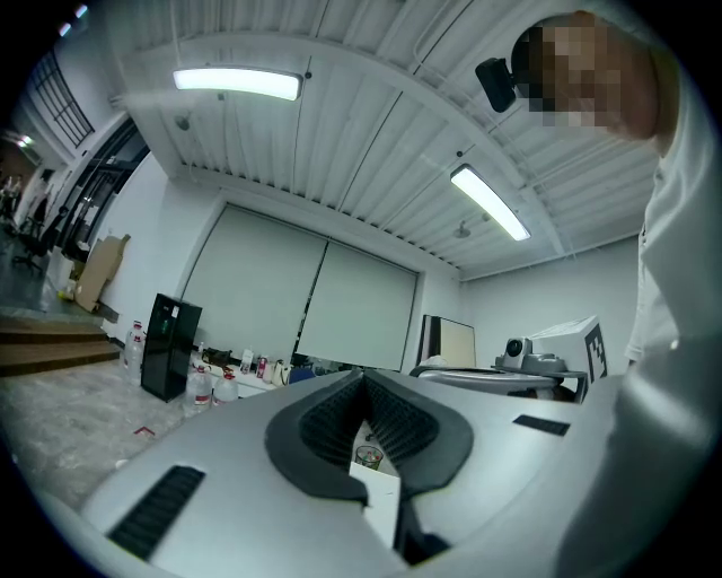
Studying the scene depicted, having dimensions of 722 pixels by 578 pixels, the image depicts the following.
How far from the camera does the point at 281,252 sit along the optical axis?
2473 mm

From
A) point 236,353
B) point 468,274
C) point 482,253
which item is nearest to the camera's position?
point 236,353

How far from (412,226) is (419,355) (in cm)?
214.6

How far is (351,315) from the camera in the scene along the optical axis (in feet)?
8.92

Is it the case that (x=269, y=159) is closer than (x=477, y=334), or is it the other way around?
(x=269, y=159)

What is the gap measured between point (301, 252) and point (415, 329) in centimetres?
234.3

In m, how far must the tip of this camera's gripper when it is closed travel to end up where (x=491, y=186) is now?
1.75

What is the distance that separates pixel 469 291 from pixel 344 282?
2673mm

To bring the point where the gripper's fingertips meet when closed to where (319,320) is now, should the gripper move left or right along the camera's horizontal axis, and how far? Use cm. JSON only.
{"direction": "left", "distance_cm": 66.4}

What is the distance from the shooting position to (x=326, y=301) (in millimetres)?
2613

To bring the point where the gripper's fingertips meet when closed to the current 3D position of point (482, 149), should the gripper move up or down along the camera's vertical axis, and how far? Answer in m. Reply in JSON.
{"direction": "up", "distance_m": 1.176}

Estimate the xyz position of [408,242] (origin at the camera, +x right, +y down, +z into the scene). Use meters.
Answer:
(0.838, -0.848, 2.996)

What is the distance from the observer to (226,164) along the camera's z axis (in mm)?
1804

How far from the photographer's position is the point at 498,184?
1.39 meters

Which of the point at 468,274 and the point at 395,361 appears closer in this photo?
the point at 395,361

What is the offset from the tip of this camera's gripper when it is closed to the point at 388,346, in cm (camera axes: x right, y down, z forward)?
(43.9, 95.1, 276.0)

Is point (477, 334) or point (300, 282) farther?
point (477, 334)

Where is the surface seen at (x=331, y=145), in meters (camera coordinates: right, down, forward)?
(-0.339, -1.532, 1.488)

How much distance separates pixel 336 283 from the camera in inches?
107.07

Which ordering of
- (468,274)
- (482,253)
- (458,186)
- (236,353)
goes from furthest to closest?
1. (468,274)
2. (482,253)
3. (236,353)
4. (458,186)

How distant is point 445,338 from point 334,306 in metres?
1.89

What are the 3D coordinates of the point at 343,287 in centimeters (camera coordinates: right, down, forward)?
(-31.6, -2.0, 275.3)

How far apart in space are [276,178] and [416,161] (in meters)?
1.92

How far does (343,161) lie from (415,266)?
2.16m

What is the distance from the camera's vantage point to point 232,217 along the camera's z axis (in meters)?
2.26

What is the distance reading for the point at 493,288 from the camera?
2.88 m

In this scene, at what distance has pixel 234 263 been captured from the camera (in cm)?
217.0
